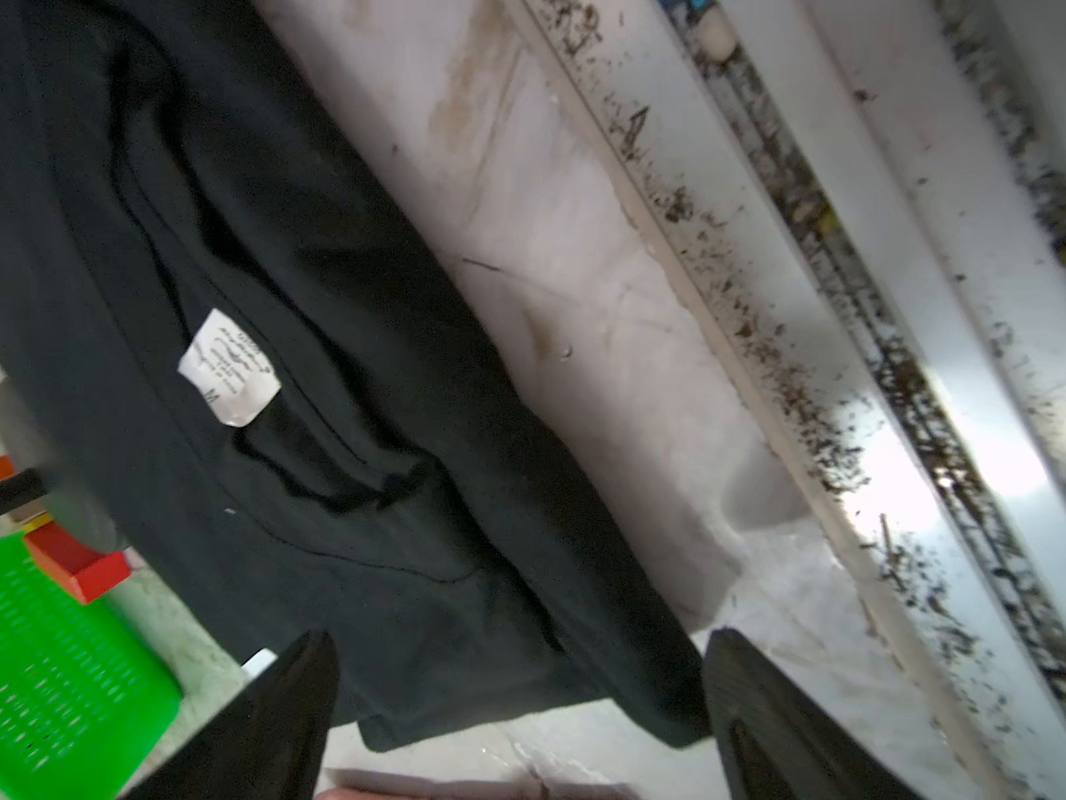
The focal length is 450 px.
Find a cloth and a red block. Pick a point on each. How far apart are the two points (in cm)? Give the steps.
Cloth: at (396, 518), depth ~ 11.7 cm
Red block: at (86, 573), depth ~ 29.6 cm
Difference across the image ~ 26.7 cm
Depth difference = 29.6 - 11.7 = 17.9 cm
Straight-line distance = sqrt(difference across the image**2 + depth difference**2) = sqrt(26.7**2 + 17.9**2) = 32.1 cm
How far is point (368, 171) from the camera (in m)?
0.103
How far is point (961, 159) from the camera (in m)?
0.092
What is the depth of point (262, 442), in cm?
13.8
